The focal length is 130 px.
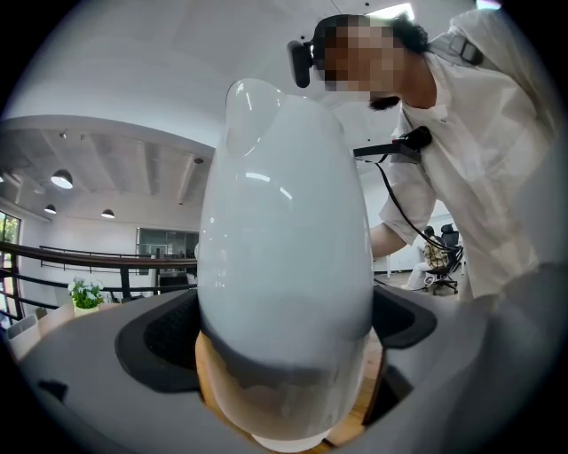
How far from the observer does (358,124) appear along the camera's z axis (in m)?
2.256

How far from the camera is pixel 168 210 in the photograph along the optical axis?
452.4cm

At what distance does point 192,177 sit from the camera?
397.6 cm

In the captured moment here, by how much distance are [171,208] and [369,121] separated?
718.4 centimetres

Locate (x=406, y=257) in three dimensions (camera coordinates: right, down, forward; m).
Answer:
(3.847, 0.993, 3.348)

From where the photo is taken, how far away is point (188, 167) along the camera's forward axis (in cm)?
344.9

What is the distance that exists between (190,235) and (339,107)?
7.197 m

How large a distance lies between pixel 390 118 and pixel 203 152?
11.489 ft

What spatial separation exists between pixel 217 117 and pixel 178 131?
26.41 inches

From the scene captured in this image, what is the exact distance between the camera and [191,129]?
3.528 feet

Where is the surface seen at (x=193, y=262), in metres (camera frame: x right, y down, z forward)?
(-0.793, 0.309, 1.008)

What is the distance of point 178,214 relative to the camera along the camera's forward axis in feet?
15.866

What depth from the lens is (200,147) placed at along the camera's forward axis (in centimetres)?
118.8

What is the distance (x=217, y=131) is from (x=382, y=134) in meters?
3.443

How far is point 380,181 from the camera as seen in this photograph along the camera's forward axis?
3.755 meters

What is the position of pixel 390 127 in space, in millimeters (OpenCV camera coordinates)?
(2373, -2248, 2138)

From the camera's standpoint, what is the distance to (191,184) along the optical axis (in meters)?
4.337

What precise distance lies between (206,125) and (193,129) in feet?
0.697
